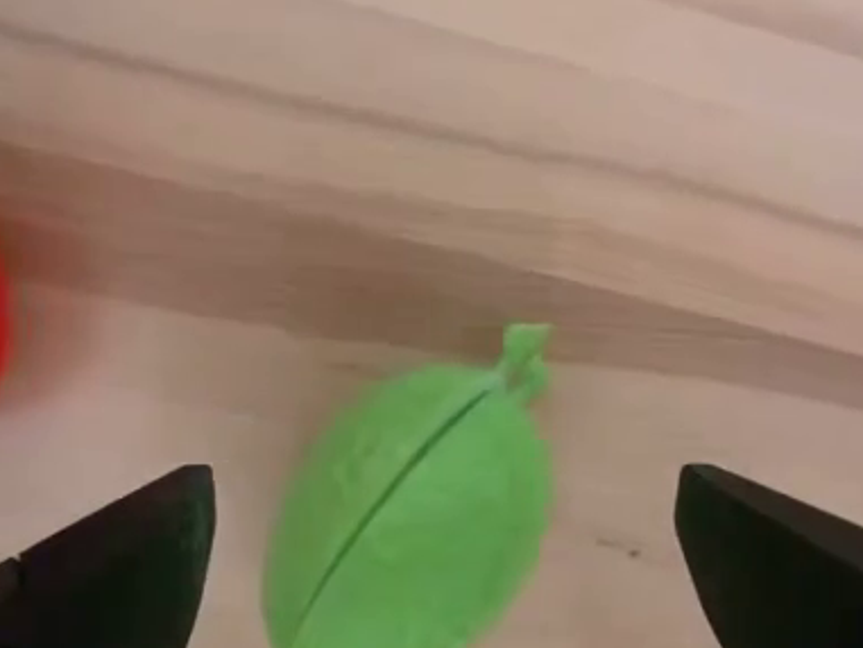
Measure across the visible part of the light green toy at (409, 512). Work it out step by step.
Physical span ≈ 5.2 cm
Endpoints: (281, 516), (548, 508)
Span in the image = √((548 − 281)² + (516 − 508)²) = 267 px
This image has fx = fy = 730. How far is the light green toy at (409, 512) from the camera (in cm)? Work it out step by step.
Distance = focal length × physical span ÷ span in the image = 730 × 5.2 ÷ 267 = 14.2 cm
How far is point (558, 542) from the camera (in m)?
0.171
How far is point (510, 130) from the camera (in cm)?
16.0
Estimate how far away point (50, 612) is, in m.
0.062
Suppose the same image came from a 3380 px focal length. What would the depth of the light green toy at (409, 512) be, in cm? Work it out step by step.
Distance = focal length × physical span ÷ span in the image = 3380 × 5.2 ÷ 267 = 65.8 cm
